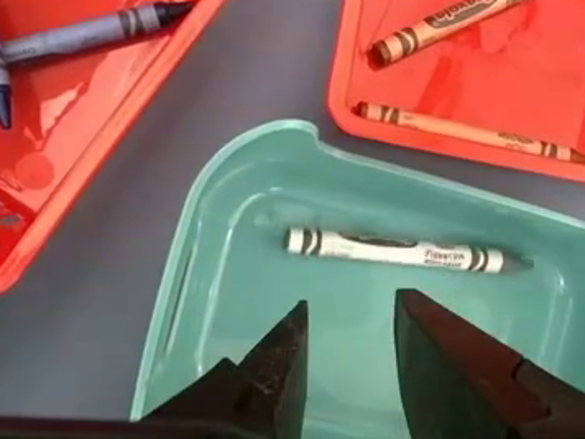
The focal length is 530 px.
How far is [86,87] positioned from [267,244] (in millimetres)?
79

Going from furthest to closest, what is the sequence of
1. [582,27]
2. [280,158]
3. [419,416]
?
[582,27] > [280,158] > [419,416]

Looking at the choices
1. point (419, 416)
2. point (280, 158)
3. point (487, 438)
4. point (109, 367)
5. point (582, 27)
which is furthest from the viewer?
point (582, 27)

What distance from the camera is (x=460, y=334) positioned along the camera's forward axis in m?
0.08

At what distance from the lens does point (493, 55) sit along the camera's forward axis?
195 mm

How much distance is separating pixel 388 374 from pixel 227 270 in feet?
0.23

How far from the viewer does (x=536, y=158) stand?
13.8 cm

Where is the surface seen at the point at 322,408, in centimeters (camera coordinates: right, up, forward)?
(1.0, -6.6, 18.4)

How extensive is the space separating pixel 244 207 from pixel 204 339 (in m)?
0.05

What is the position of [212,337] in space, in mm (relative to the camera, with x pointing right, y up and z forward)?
(-27, -40, 179)

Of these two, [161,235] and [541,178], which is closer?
[161,235]

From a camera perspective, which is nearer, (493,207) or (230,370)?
(230,370)

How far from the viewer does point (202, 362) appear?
0.18 m

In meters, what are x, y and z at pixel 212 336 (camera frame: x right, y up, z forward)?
(-0.027, -0.039, 0.179)

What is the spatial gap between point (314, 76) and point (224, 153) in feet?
0.26

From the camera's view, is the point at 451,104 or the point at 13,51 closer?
the point at 13,51

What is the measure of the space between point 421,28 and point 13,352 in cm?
17.4

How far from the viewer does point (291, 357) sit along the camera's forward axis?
76 millimetres

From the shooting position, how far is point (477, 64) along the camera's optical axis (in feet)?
0.64

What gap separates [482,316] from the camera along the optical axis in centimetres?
19.5

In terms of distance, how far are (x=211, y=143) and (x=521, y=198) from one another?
118mm

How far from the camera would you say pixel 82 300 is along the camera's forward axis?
17.5 centimetres

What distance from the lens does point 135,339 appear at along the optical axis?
7.04 inches
